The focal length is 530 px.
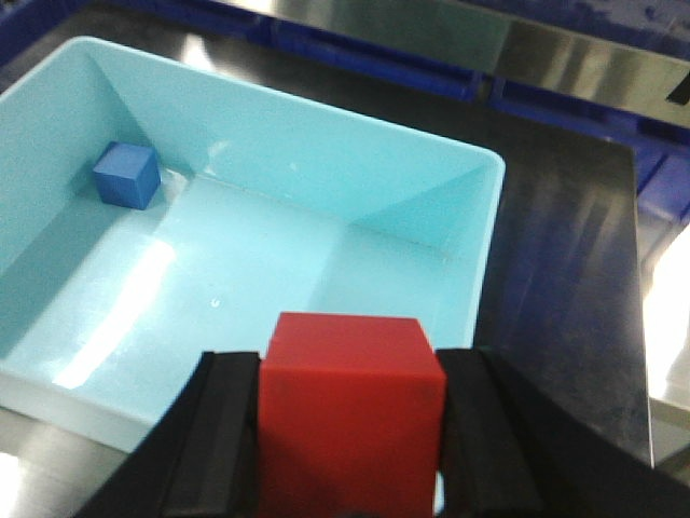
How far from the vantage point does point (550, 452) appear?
0.242 feet

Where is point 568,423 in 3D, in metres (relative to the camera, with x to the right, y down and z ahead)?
(0.035, 0.028, 0.083)

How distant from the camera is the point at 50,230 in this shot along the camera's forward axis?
0.401m

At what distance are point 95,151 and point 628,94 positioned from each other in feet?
1.573

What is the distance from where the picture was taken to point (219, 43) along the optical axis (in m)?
0.586

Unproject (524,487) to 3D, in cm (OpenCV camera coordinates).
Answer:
(2.6, 3.5, 7.6)

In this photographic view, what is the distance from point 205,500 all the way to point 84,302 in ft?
1.106

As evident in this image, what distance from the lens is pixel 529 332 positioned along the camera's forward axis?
40.6cm

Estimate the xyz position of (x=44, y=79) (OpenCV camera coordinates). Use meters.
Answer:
(-0.204, -0.110, 0.366)

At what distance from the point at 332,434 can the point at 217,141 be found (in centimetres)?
35.7

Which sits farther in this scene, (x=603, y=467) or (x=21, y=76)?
(x=21, y=76)

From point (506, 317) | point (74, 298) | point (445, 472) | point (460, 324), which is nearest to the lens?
point (445, 472)

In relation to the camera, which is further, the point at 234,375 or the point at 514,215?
the point at 514,215

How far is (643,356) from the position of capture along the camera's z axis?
406mm

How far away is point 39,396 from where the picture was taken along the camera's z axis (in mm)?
256

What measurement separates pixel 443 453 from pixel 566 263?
0.392 m

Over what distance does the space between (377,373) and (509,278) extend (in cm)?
36.2

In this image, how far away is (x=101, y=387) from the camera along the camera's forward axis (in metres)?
0.333

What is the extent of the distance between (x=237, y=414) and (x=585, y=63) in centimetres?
51.0

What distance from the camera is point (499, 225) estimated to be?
1.548 ft

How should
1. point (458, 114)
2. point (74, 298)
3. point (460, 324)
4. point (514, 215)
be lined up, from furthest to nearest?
point (458, 114)
point (514, 215)
point (74, 298)
point (460, 324)

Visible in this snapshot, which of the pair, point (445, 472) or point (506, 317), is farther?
point (506, 317)

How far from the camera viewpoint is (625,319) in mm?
425
